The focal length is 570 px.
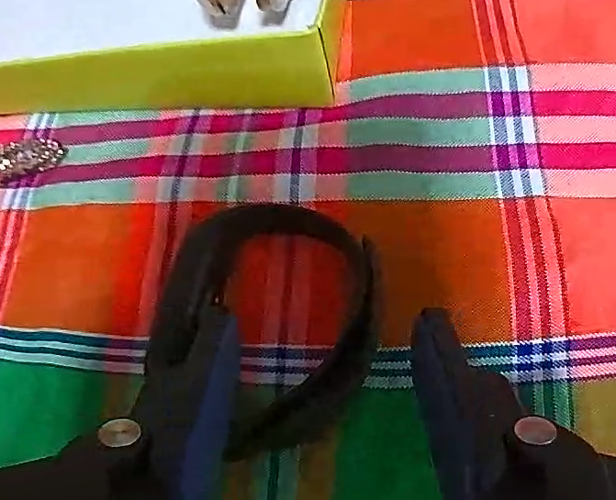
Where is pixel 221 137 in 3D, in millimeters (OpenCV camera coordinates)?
(-27, -35, 174)

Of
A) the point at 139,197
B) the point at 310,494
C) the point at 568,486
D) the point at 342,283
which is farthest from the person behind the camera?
the point at 139,197

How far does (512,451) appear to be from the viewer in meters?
0.076

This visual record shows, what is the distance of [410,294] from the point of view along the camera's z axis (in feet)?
0.471

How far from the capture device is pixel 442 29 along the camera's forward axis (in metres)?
0.175

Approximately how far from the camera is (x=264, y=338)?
0.147 m

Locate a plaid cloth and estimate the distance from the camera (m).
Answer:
(601, 119), 0.151 m

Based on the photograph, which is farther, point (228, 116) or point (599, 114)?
point (228, 116)

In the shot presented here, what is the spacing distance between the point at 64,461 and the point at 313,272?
9.0 cm

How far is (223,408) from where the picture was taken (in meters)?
0.097

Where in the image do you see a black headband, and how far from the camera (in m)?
[298,303], 0.149 m

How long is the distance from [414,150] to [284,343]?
6.6 cm

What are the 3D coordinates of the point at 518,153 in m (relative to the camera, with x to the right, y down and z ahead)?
(0.060, -0.027, 0.153)

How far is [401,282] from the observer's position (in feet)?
0.477

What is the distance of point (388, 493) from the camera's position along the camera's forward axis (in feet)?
0.411

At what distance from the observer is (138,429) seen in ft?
0.262

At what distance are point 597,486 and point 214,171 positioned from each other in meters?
0.135

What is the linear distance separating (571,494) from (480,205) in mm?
97

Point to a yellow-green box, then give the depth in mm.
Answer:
(69, 78), 168 mm
